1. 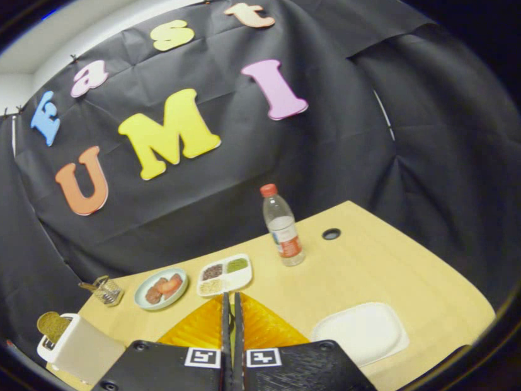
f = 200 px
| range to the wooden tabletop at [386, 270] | 336 millimetres |
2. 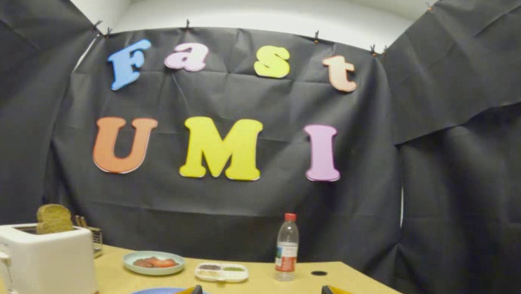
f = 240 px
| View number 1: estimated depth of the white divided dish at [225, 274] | 510 millimetres |
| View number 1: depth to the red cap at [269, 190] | 432 millimetres |
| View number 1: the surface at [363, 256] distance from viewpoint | 412 millimetres |
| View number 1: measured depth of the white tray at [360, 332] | 216 millimetres |
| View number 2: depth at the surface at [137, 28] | 1251 millimetres |
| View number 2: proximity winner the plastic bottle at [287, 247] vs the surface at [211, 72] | The plastic bottle at [287, 247] |
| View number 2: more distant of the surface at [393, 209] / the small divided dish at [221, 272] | The surface at [393, 209] |
